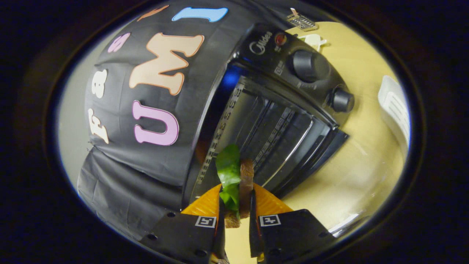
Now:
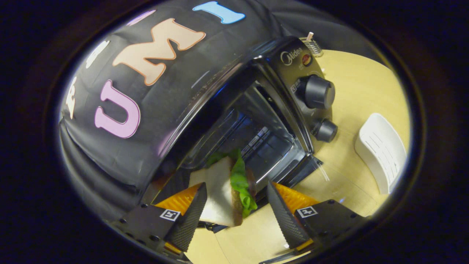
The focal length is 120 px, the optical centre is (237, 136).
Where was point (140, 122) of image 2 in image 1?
[179, 128]
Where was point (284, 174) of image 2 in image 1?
[312, 151]
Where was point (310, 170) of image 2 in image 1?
[338, 145]
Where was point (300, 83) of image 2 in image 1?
[285, 63]
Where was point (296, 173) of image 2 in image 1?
[324, 149]
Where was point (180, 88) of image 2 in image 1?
[205, 89]
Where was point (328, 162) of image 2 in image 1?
[358, 133]
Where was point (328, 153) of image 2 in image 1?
[356, 123]
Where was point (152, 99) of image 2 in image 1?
[183, 105]
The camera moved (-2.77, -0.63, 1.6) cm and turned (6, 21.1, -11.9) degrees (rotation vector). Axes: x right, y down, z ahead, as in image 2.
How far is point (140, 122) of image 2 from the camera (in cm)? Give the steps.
Match in image 1: (179, 128)
Lens distortion: too large to triangulate
Depth: about 44.5 cm
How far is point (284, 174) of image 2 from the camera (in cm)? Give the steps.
Match in image 1: (312, 151)
Lens distortion: too large to triangulate
Depth: about 17.9 cm
